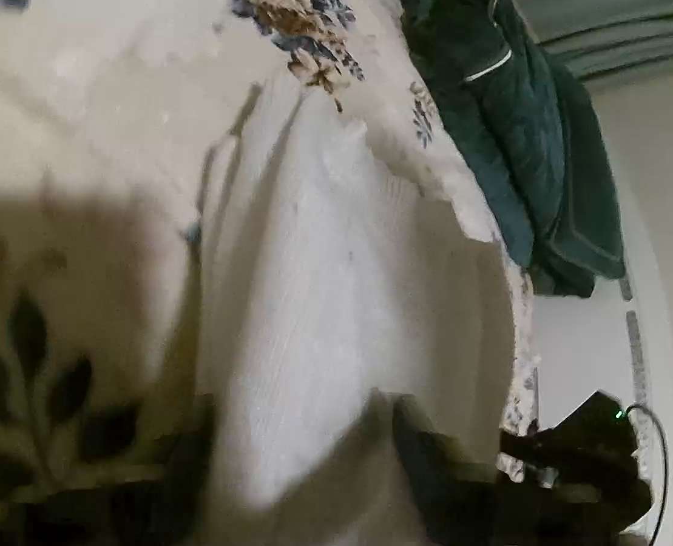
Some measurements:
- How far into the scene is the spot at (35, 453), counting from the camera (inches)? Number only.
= 2.9
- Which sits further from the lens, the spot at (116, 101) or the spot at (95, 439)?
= spot at (116, 101)
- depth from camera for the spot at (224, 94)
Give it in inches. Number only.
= 7.2
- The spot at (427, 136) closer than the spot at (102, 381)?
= No.
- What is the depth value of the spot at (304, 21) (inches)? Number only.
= 10.9
